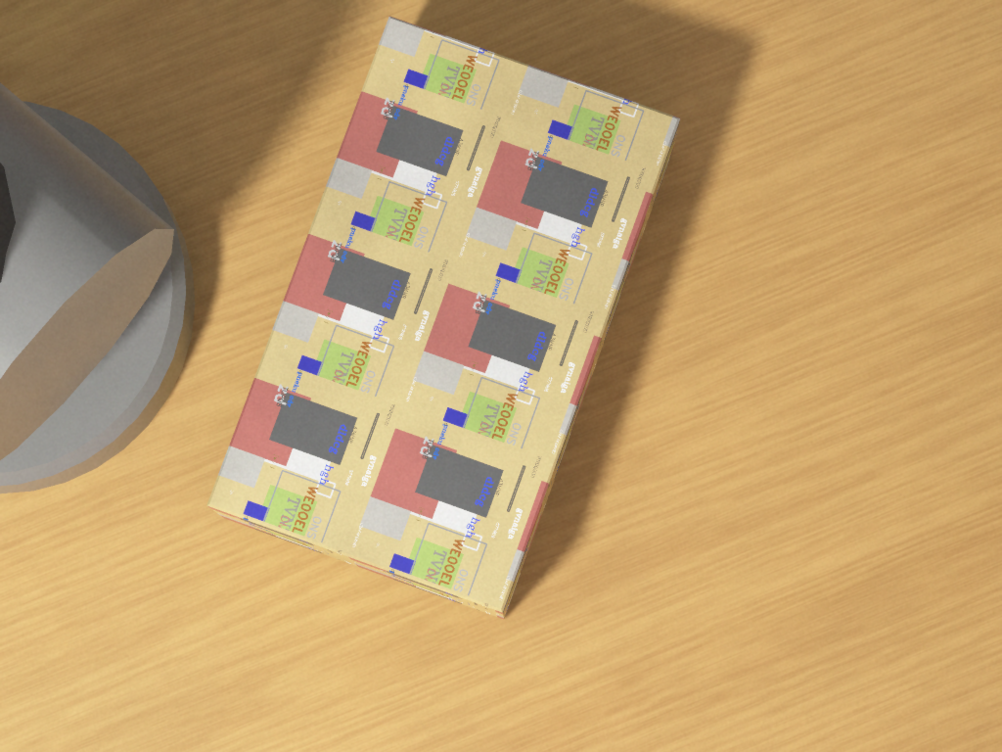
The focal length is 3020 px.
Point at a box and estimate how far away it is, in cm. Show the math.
Pixel: (445, 317)
Edge pixels: (354, 565), (534, 67)
Size in the image = sqrt((534 - 354)^2 + (565 - 67)^2) = 530 px
Real size ≈ 17.3 cm
Depth = focal length * real size / size in the image = 3020 * 17.3 / 530 = 98.6 cm
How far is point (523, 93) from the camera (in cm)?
98.9
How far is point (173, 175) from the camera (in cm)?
104.5
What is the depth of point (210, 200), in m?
1.044
